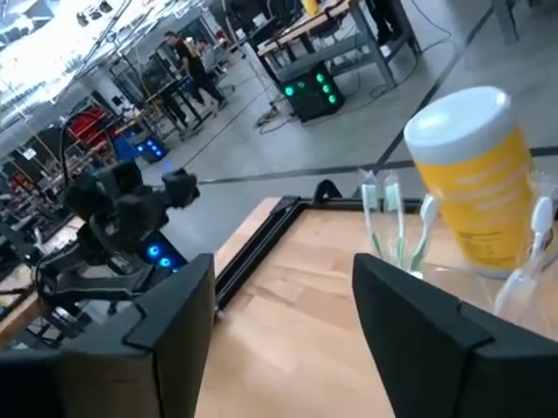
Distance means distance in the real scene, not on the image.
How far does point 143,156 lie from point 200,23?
226.1cm

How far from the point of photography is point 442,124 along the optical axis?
0.41 m

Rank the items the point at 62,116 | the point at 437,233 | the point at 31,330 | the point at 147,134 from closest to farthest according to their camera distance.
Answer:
1. the point at 437,233
2. the point at 31,330
3. the point at 62,116
4. the point at 147,134

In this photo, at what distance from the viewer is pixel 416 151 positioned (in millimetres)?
425

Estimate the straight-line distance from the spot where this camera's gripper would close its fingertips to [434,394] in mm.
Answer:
49

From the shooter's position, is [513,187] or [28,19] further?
[28,19]

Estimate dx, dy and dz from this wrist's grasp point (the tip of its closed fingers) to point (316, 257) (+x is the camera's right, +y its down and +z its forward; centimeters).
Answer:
(6.7, 7.3, 61.5)

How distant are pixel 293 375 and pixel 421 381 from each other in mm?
510

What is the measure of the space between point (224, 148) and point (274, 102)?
0.89 meters

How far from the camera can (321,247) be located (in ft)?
2.42

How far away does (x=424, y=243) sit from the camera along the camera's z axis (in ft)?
1.45

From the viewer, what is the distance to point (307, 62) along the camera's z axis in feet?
11.96

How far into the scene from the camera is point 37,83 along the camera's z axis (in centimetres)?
506.8

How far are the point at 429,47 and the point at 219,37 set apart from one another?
344.9 cm

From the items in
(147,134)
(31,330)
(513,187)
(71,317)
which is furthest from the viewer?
(147,134)

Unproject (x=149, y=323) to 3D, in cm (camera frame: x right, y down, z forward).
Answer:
(-2.2, 2.0, 6.4)

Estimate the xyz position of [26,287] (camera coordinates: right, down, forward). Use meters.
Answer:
(-1.216, 0.378, 1.733)

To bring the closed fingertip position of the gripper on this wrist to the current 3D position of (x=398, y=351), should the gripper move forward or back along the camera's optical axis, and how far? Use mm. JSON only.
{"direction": "back", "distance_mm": 26}

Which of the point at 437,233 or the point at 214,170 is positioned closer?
the point at 437,233

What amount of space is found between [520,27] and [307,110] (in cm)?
183.6

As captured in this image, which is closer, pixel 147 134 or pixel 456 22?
pixel 456 22

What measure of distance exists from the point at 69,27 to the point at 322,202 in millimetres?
5878

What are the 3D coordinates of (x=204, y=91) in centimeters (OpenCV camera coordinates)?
(-122.7, -192.3, 607.7)

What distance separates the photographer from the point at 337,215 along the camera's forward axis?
0.79 meters

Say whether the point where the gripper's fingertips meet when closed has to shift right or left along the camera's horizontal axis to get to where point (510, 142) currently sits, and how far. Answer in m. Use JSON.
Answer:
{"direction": "right", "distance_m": 0.228}

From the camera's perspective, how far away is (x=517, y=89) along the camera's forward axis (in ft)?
7.79

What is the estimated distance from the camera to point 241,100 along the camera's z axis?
6.12m
